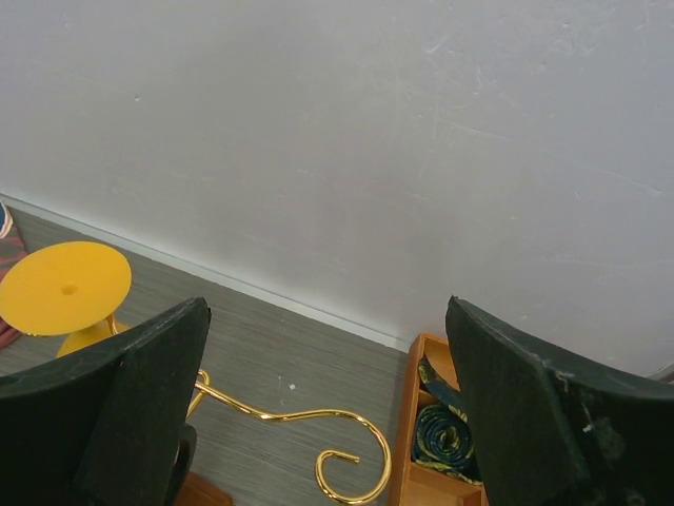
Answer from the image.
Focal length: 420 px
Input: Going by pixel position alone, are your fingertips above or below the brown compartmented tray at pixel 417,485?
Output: The fingertips appear above the brown compartmented tray at pixel 417,485 in the image.
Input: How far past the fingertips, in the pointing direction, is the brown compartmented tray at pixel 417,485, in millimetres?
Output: The approach depth from the fingertips to the brown compartmented tray at pixel 417,485 is about 19 mm.
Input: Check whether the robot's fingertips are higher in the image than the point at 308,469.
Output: Yes.
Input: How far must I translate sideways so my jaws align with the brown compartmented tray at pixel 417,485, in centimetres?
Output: Compared with the fingertips, the brown compartmented tray at pixel 417,485 sits off to the side by 10.0 cm to the right.
